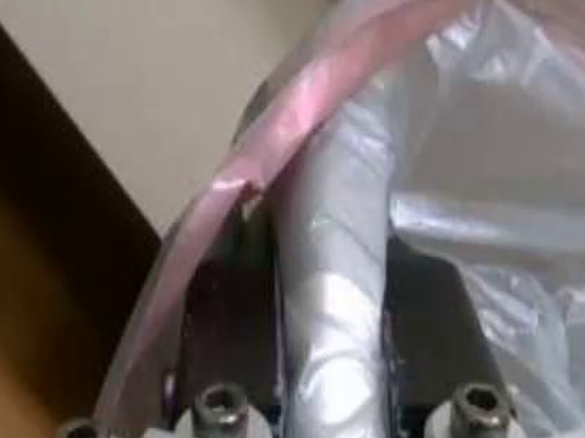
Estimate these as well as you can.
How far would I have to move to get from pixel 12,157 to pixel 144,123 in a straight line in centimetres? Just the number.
32.3
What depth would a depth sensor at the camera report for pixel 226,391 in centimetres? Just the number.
9.6
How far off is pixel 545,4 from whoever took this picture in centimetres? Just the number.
13.6
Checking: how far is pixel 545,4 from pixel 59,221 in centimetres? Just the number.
55.1
